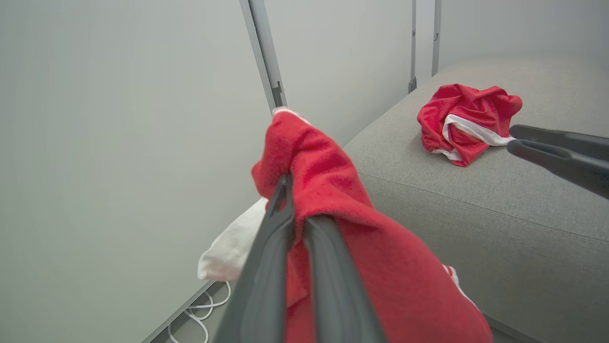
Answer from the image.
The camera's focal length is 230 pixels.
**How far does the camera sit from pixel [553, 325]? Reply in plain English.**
In camera coordinates, pixel [553, 325] has a depth of 12.7 inches.

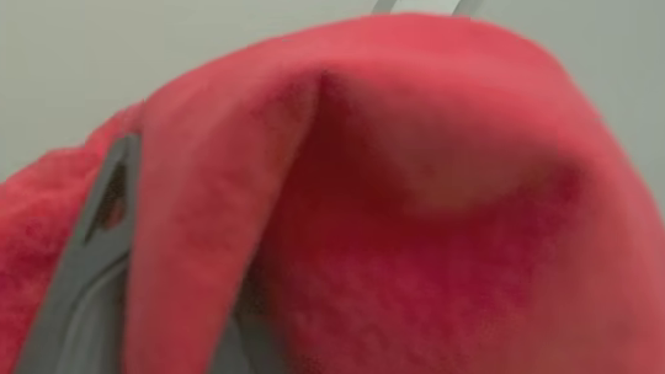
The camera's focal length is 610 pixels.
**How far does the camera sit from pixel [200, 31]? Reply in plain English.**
In camera coordinates, pixel [200, 31] has a depth of 31.5 inches.

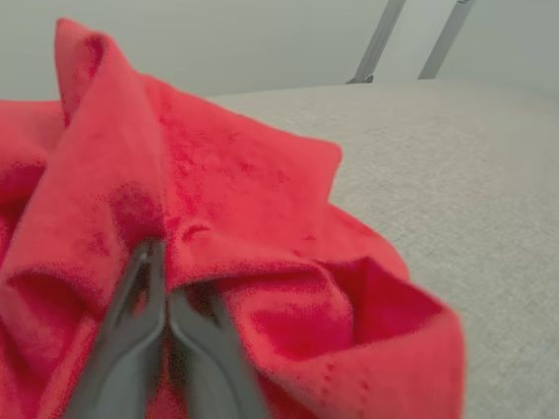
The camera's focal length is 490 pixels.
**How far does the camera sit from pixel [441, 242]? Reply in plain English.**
In camera coordinates, pixel [441, 242] has a depth of 11.3 inches.

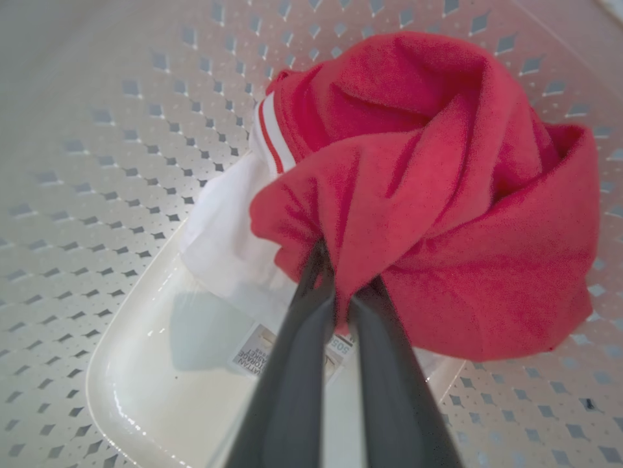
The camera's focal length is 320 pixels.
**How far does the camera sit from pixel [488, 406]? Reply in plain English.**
In camera coordinates, pixel [488, 406] has a depth of 6.1 inches.

